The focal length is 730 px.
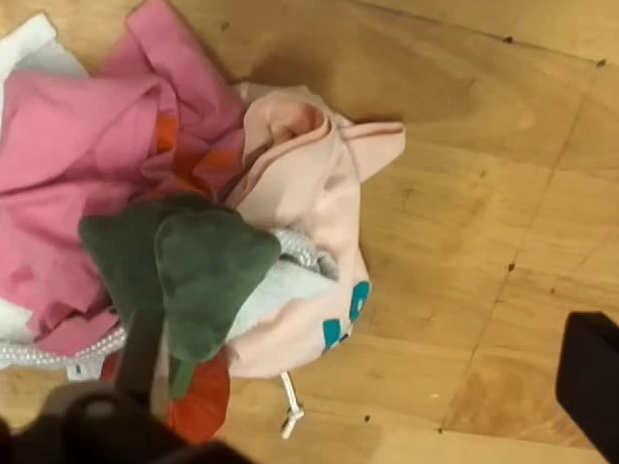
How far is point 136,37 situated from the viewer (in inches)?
16.73

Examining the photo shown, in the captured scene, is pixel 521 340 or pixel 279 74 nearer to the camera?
pixel 279 74

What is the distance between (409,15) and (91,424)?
0.403 meters

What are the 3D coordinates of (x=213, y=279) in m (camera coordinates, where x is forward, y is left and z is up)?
(0.367, 0.049, -0.024)

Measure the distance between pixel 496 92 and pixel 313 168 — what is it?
144mm

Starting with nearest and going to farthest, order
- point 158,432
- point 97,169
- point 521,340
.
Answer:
1. point 158,432
2. point 97,169
3. point 521,340

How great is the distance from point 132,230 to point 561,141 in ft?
1.010

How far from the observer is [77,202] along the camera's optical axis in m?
0.410

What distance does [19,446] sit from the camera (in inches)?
4.28

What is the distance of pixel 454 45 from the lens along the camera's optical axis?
0.479 metres

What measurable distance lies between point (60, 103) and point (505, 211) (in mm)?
315

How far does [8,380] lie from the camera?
20.20 inches

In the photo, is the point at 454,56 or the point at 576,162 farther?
the point at 576,162

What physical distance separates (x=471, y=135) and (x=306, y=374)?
0.212 metres

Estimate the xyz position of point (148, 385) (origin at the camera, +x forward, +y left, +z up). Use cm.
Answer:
(12.4, 2.8, -2.6)

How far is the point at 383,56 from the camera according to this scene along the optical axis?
0.471 meters

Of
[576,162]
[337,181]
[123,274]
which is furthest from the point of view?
[576,162]

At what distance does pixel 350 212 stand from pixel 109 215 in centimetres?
15.2

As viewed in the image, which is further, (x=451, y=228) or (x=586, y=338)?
(x=451, y=228)

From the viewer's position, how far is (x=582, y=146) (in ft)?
1.739

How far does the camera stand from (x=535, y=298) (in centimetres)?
57.6

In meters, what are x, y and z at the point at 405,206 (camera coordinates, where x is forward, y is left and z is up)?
(0.520, -0.065, 0.018)

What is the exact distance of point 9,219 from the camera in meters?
0.420
